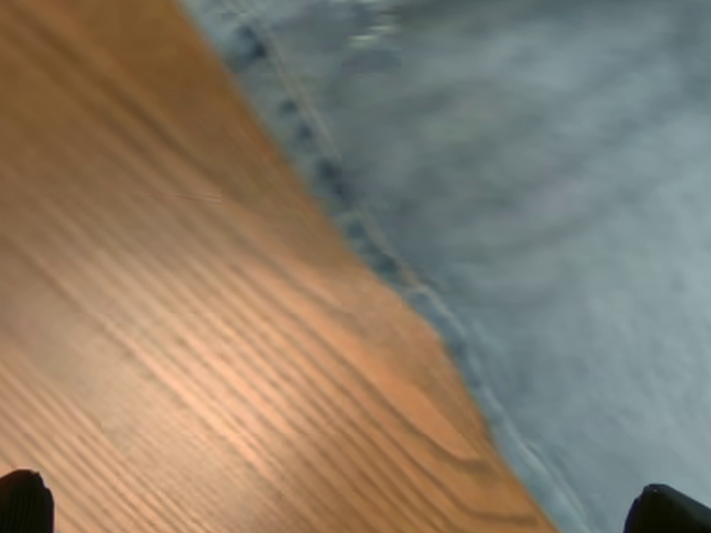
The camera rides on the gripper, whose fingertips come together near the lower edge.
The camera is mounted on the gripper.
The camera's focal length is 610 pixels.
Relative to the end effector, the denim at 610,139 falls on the right.
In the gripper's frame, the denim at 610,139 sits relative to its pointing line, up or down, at 1.0 inches up.
